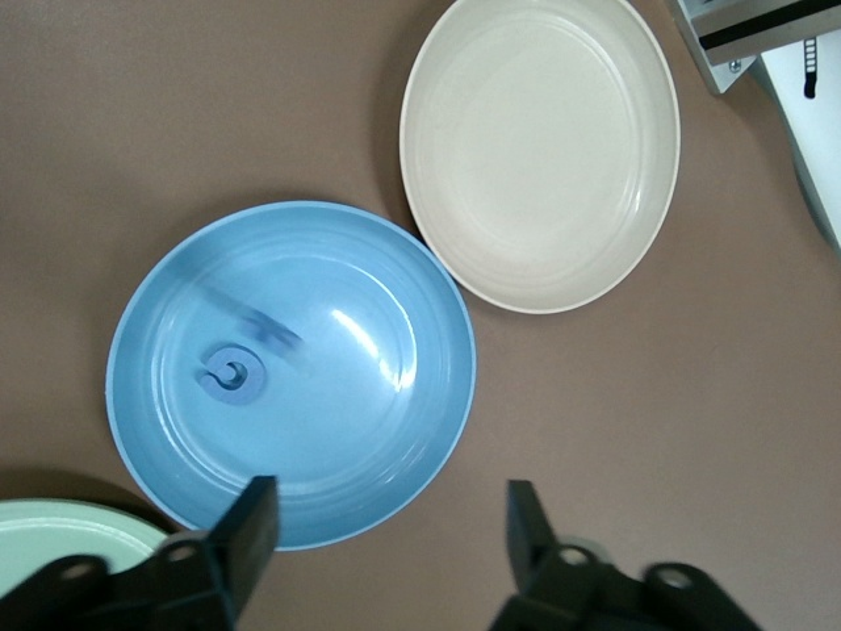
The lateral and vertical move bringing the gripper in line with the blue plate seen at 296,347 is 2.5 inches to the left and 1.4 inches up.
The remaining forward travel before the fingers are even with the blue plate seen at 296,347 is 5.1 inches.
